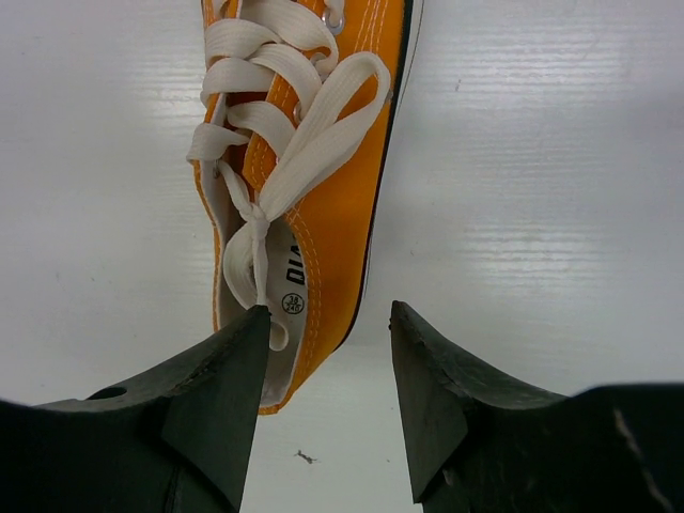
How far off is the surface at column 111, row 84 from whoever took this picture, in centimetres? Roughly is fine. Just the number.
20
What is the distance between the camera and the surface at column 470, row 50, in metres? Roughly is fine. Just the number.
0.18
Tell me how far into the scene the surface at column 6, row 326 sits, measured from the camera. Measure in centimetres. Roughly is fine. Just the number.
26
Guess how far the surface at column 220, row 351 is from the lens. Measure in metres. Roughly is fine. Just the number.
0.10
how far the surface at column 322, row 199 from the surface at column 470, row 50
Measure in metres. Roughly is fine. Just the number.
0.10
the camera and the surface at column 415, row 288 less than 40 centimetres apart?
yes
